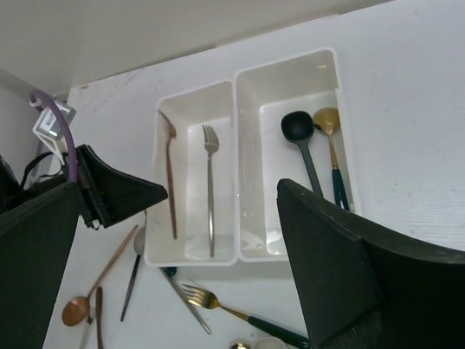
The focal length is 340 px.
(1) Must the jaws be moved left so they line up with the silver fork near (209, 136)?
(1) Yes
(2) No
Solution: 2
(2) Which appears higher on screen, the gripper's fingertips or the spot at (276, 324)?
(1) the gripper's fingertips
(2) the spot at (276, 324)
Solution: 1
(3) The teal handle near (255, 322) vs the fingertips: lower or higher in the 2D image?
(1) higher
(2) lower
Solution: 2
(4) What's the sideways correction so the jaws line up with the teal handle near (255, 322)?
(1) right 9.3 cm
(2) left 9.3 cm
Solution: 1
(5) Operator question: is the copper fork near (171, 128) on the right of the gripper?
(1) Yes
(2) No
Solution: 2
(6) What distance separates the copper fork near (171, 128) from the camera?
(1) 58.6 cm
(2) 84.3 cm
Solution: 1
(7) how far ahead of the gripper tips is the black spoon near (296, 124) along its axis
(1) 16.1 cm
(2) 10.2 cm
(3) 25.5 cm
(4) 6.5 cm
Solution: 3
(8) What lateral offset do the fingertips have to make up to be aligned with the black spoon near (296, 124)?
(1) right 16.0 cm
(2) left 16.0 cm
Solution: 1
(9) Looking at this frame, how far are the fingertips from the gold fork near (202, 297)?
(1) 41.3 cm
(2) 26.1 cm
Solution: 1
